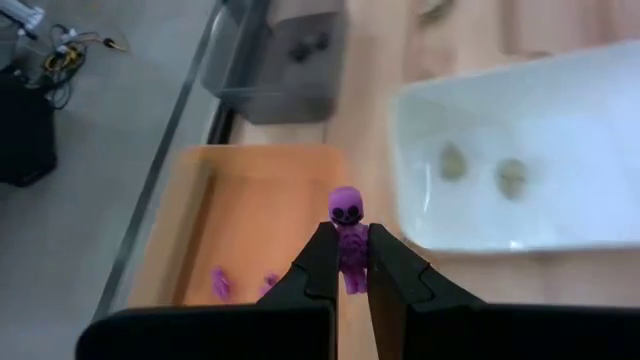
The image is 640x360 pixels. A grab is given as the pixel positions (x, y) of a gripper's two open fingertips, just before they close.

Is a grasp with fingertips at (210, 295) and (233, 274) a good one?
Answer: Yes

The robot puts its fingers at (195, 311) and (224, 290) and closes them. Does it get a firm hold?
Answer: No

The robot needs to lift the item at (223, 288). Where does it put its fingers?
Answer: [[207, 294], [235, 272]]

